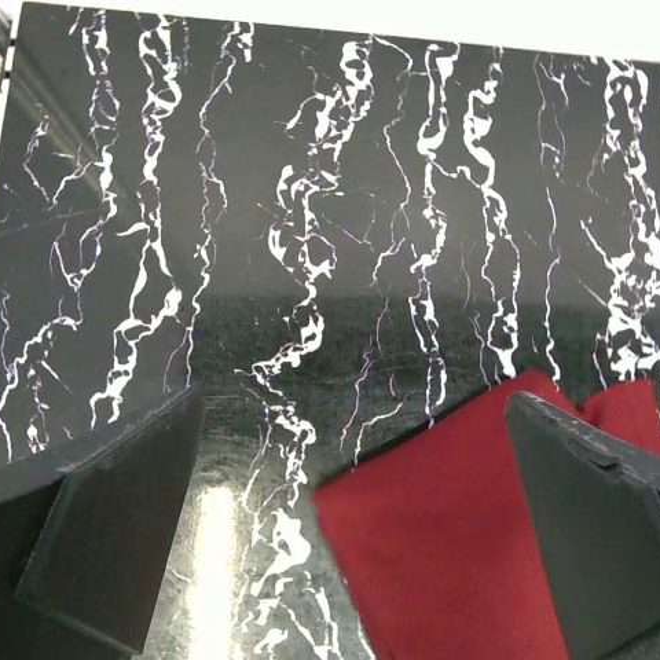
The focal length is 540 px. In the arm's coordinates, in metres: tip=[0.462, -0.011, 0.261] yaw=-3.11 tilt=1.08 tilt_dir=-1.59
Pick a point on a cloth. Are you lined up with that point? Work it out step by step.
Cloth: at (428, 528)
Spot straight below the gripper: (323, 433)
Error right in the picture ≈ 0.073 m
Error up in the picture ≈ -0.064 m
Picture right, in the arm's axes = (cos(yaw), sin(yaw)) = (cos(-3.11), sin(-3.11)) = (-1.000, -0.032)
Picture up, in the arm's axes = (-sin(yaw), cos(yaw)) = (0.032, -1.000)
Move = error right · picture right + error up · picture up = 0.073 · (-1.000, -0.032) + (-0.064) · (0.032, -1.000) = (-0.075, 0.062) m
Target = tip + move = (0.462, -0.011) + (-0.075, 0.062) = (0.387, 0.051) m
Length of the move = √((-0.075)² + 0.062²) = 0.097 m
Lined up (within 0.02 m)? 0.097 ≥ 0.02, so no
